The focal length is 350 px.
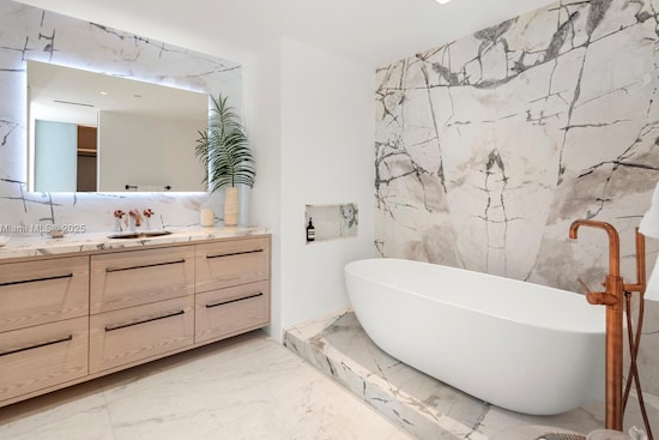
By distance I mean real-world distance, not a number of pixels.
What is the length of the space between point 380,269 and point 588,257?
142cm

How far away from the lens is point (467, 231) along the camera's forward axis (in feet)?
9.29

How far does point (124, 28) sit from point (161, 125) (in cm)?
71

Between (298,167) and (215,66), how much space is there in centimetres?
123

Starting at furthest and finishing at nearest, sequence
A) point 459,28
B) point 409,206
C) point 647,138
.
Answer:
point 409,206 > point 459,28 > point 647,138

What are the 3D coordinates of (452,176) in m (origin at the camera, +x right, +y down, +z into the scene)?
(1.01, -0.35, 2.91)

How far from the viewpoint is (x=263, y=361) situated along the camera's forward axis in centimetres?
251

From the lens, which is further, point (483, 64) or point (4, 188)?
point (483, 64)

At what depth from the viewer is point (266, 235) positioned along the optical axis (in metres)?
2.81

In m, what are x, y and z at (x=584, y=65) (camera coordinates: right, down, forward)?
(1.58, -0.96, 2.25)

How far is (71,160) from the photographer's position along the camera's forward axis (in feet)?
7.87

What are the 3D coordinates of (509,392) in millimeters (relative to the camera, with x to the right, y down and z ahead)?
(883, 850, 1717)

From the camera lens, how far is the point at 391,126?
11.0ft

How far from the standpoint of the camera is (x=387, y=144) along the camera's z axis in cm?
339

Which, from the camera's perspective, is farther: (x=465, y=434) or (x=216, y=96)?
(x=216, y=96)

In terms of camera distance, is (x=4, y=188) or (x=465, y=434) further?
(x=4, y=188)

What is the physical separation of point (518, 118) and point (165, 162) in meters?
2.73

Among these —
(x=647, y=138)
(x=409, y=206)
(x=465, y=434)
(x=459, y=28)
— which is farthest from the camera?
(x=409, y=206)

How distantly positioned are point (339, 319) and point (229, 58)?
252 centimetres

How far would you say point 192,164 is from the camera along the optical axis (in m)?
2.98

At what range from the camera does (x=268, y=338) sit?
290 cm

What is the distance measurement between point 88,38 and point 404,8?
2237 millimetres

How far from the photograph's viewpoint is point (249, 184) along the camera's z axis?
3.03 m
